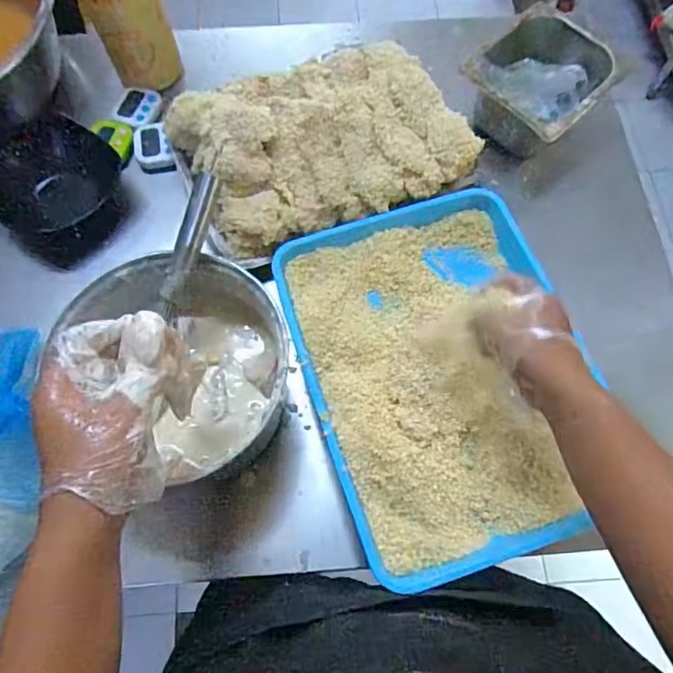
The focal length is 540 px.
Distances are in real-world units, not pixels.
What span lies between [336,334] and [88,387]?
0.31 metres

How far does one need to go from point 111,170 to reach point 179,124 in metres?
0.13

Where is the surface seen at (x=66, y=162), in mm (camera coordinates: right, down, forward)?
(-364, -236, 724)

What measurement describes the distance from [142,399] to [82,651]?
152mm

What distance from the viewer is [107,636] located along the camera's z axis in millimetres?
337

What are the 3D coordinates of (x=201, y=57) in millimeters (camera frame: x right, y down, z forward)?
(-257, -531, 1021)

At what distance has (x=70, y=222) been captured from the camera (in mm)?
744

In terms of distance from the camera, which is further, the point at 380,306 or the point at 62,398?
the point at 380,306

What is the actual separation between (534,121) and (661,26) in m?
1.84

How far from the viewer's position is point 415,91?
0.67 metres

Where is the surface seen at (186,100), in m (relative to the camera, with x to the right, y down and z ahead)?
(-0.182, -0.287, 0.652)

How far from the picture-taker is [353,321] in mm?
633

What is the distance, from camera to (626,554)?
15.42 inches

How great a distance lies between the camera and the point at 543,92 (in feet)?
2.44

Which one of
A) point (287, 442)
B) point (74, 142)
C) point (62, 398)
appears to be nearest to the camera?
point (62, 398)

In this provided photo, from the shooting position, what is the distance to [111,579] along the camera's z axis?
34.2 centimetres

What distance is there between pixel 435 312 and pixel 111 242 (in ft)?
1.54

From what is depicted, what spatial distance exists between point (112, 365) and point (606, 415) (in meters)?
0.37

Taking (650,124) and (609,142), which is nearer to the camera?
(609,142)

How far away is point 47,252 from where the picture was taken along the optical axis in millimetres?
745

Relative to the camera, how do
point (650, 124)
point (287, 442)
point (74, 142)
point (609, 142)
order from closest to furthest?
point (287, 442) < point (74, 142) < point (609, 142) < point (650, 124)

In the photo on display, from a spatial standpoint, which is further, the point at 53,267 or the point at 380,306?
the point at 53,267

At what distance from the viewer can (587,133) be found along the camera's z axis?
830mm
